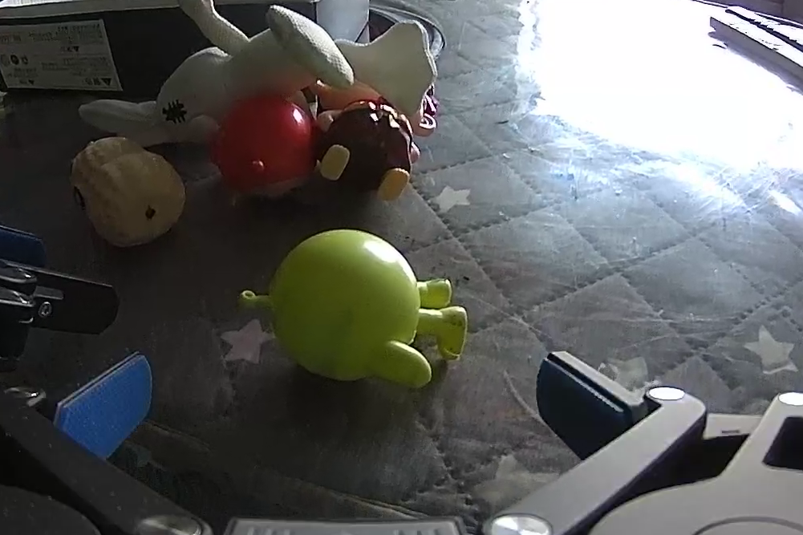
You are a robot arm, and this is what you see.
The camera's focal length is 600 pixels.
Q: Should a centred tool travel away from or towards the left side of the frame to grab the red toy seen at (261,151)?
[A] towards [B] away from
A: A
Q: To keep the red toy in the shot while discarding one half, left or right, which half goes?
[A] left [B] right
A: B
